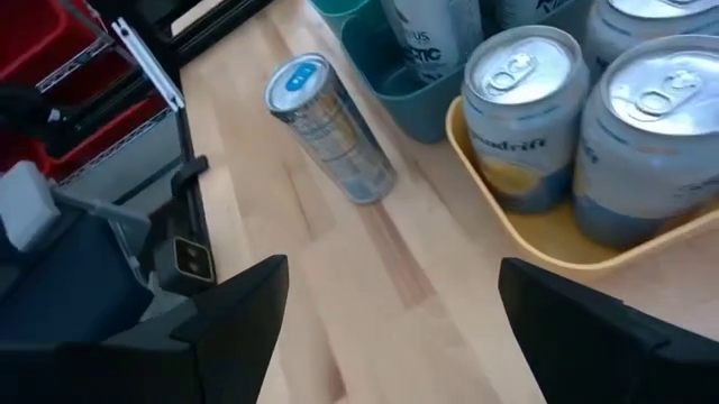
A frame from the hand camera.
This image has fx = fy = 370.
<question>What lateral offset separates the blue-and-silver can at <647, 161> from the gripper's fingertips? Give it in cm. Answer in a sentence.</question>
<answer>The sideways correction needed to align the end effector with the blue-and-silver can at <647, 161> is 11.1 cm to the right.</answer>
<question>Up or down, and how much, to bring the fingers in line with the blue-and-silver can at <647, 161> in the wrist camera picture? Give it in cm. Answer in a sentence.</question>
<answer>In the wrist camera image, the vertical offset of the blue-and-silver can at <647, 161> from the gripper's pointing line is 1.9 cm up.</answer>
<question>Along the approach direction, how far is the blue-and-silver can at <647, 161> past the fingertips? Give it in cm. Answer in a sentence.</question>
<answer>The approach-axis offset between the TCP and the blue-and-silver can at <647, 161> is 5.4 cm.</answer>
